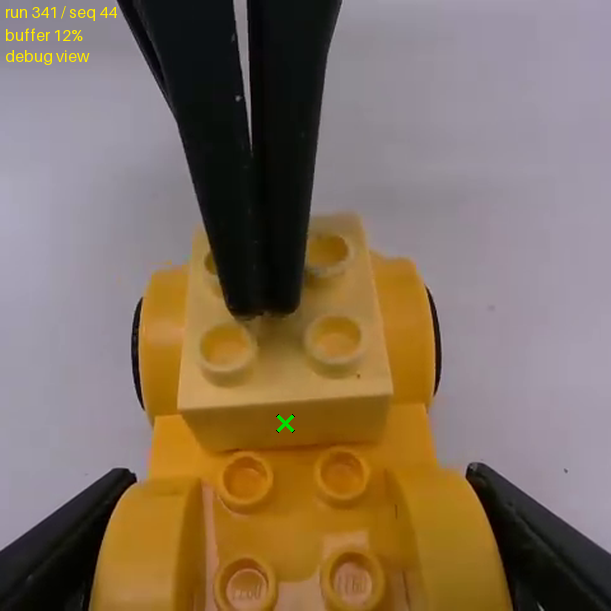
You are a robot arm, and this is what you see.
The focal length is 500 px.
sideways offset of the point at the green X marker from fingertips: Left 2 mm
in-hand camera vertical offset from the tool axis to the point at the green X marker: Up 20 mm
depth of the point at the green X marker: 82 mm
